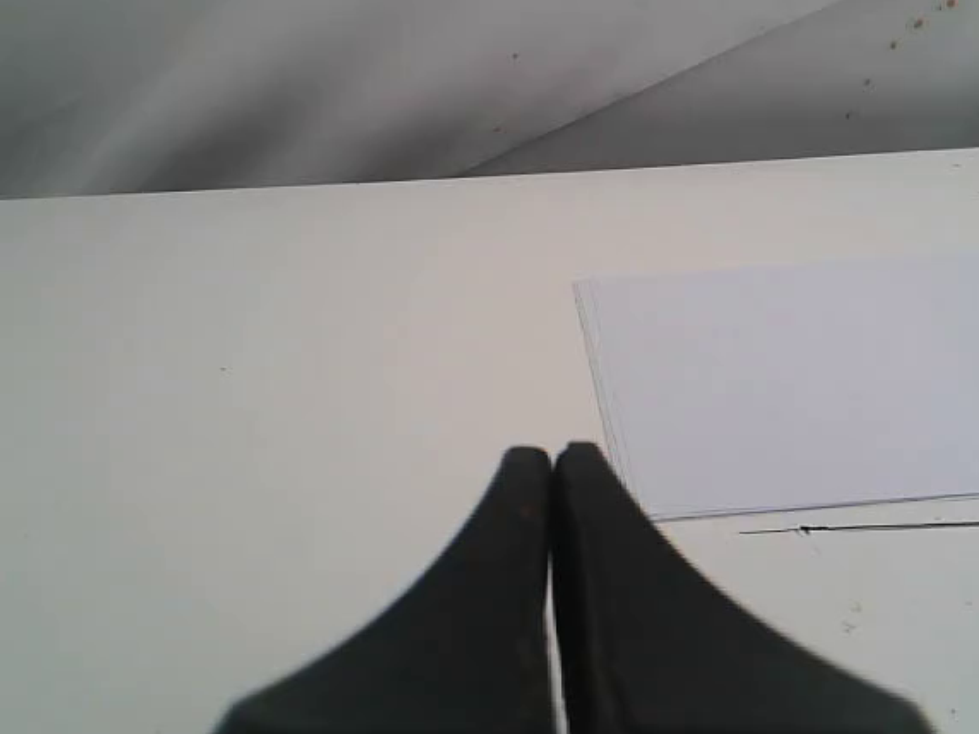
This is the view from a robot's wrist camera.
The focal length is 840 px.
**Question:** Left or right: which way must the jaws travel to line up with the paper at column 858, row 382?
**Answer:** right

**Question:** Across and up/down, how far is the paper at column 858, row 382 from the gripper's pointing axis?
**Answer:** 16.3 cm to the right, 11.7 cm down

